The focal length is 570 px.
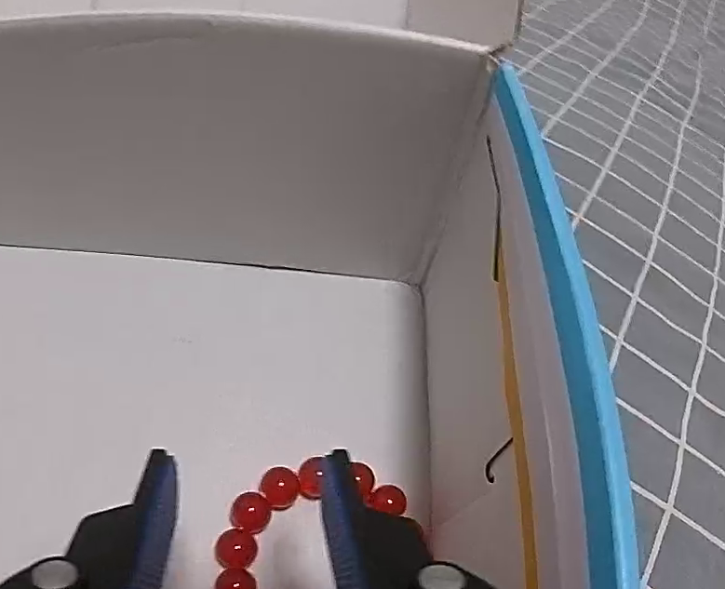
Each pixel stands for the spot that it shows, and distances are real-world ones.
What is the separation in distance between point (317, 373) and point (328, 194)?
2.77 inches

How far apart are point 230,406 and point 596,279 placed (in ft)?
0.670

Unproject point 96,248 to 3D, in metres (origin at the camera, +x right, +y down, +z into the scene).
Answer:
(-0.120, -0.022, 0.240)

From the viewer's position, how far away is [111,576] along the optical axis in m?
0.073

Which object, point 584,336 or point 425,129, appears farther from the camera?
point 425,129

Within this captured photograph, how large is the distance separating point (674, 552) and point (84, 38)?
0.981 feet

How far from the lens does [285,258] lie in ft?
0.813

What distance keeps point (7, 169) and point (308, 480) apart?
0.174 meters

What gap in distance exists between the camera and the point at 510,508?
130 mm

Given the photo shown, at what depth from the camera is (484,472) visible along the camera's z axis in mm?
152

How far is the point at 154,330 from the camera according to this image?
0.736ft

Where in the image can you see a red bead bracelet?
[288, 560]

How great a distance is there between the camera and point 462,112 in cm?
18.9

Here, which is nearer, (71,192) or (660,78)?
(71,192)

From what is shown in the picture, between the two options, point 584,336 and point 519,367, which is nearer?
point 584,336

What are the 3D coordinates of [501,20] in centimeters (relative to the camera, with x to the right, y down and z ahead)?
(5.0, -9.3, 17.6)

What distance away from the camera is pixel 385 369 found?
0.233 meters

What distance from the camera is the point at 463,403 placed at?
18.2 centimetres
